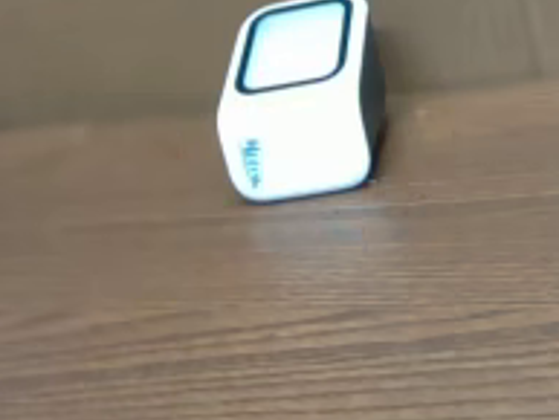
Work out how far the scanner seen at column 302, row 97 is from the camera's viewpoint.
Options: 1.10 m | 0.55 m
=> 0.55 m
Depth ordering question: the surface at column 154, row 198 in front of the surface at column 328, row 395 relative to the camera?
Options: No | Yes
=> No
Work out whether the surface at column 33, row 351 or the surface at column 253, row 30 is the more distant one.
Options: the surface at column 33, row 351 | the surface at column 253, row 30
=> the surface at column 253, row 30
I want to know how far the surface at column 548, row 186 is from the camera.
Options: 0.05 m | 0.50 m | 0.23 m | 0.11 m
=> 0.50 m
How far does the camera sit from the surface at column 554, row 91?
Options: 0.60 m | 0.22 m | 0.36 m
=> 0.60 m
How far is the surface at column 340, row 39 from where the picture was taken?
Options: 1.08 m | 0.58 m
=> 0.58 m
